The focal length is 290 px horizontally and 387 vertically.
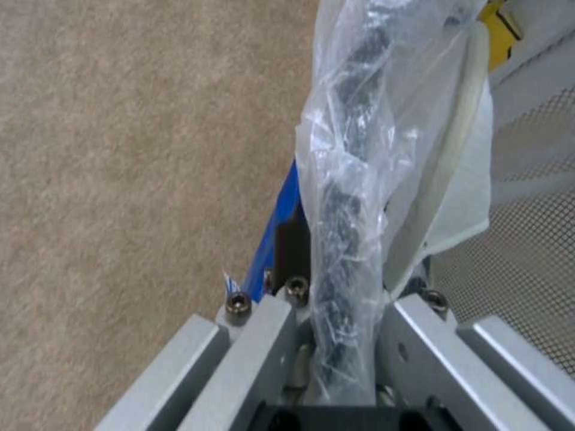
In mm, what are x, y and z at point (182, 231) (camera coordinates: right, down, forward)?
(-134, 14, 377)

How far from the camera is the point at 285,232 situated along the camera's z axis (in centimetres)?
11.9

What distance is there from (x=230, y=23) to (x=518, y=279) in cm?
45.8

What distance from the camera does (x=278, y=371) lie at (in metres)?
0.08

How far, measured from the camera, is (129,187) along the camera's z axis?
0.39 m

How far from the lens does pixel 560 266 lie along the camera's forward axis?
0.18 metres

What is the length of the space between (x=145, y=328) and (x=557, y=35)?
40.1cm

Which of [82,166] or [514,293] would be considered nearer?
[514,293]

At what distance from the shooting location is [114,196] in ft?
1.25

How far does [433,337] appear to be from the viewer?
7.3 centimetres

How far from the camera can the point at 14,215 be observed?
0.37m

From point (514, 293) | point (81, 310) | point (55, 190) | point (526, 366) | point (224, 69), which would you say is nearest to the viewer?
point (526, 366)

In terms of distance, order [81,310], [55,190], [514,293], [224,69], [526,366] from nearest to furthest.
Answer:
[526,366] < [514,293] < [81,310] < [55,190] < [224,69]

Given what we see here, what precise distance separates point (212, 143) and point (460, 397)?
1.294 feet

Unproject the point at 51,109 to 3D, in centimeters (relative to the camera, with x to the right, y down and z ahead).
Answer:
(-33.5, -11.6, 41.0)

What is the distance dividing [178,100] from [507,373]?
0.45 metres

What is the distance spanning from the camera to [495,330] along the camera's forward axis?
75 millimetres

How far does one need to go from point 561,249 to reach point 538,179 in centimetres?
3.6

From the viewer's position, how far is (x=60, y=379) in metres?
0.32

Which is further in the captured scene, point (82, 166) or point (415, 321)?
point (82, 166)

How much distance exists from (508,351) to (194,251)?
13.65 inches

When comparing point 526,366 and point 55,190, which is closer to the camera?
point 526,366

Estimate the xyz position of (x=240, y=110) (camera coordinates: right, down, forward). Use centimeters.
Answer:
(-6.9, -11.9, 43.1)
